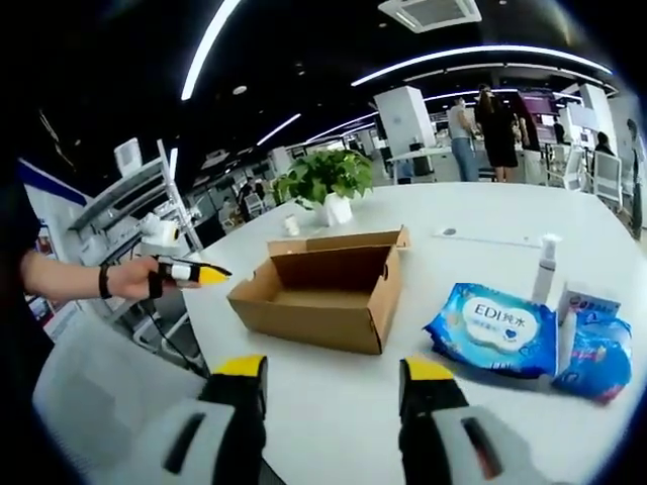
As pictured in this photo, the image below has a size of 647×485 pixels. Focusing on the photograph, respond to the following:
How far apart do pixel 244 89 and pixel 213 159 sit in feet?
9.539

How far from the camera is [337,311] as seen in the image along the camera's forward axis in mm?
251

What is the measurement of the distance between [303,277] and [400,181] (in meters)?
4.005

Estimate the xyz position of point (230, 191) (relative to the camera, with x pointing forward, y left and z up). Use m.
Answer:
(5.196, 2.817, 1.904)

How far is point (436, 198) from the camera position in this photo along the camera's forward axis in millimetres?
755

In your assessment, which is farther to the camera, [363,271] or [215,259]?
[215,259]

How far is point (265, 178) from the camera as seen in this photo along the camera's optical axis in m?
5.354

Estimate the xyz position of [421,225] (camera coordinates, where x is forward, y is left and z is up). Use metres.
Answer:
(0.580, -0.257, 0.100)

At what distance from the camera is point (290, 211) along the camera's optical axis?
57.07 inches

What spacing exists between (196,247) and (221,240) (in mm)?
756

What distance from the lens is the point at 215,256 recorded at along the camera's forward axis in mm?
1097

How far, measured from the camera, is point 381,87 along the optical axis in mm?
4013

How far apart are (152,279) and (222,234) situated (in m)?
2.670

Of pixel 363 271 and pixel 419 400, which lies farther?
pixel 363 271

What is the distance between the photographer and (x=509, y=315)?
193mm

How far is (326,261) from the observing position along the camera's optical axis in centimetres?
42.1

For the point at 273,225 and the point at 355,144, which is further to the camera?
the point at 355,144
